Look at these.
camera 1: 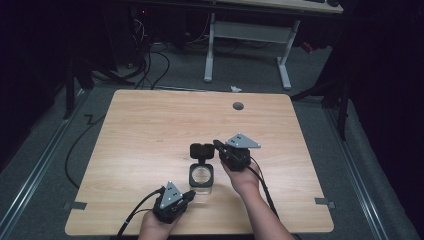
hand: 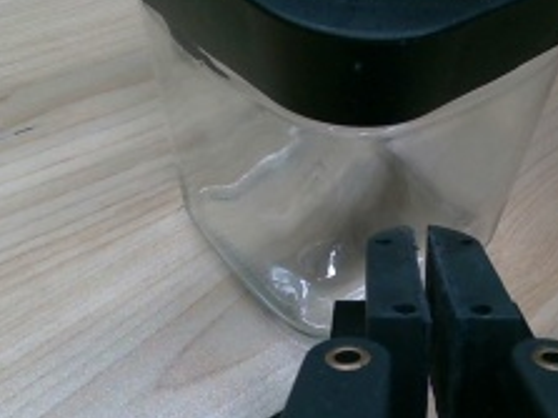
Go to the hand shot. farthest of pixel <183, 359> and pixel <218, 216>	pixel <218, 216>
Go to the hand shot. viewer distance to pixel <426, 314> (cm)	8.0
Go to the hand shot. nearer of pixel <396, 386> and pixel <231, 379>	pixel <396, 386>
